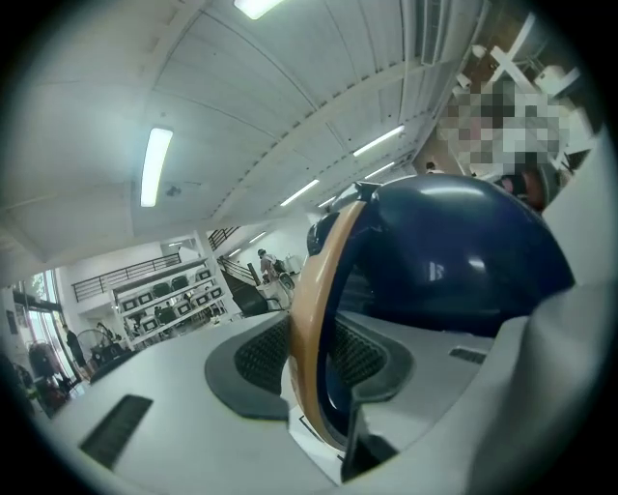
Q1. Estimate how far from the lens the point at (204, 209) is.
A1. The point at (204, 209) has a depth from the camera of 2.75 m.

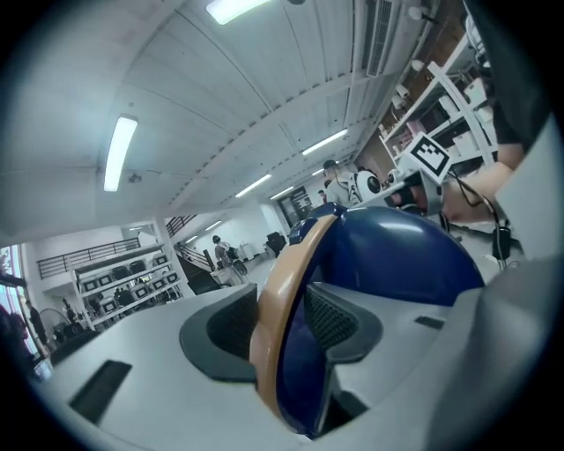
Q2. Estimate how far from the lens the point at (260, 118) is.
A2. The point at (260, 118) has a depth from the camera of 1.83 m.

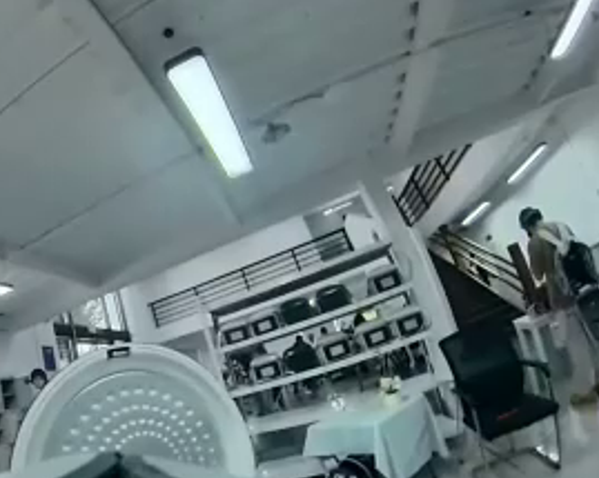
Q3. Estimate how far from the lens the point at (259, 314) is.
A3. The point at (259, 314) has a depth from the camera of 3.20 m.

